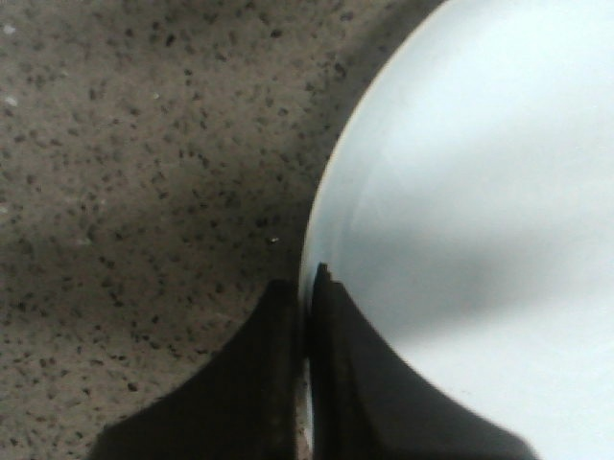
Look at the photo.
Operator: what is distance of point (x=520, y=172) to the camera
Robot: 13.3 centimeters
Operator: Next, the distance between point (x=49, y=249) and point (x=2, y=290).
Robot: 1.6 centimeters
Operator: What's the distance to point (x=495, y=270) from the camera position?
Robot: 13.7 centimeters
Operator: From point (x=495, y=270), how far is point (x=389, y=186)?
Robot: 4.0 centimeters
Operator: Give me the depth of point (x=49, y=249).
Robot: 11.7 centimeters
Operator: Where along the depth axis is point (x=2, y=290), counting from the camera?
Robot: 11.7 centimeters
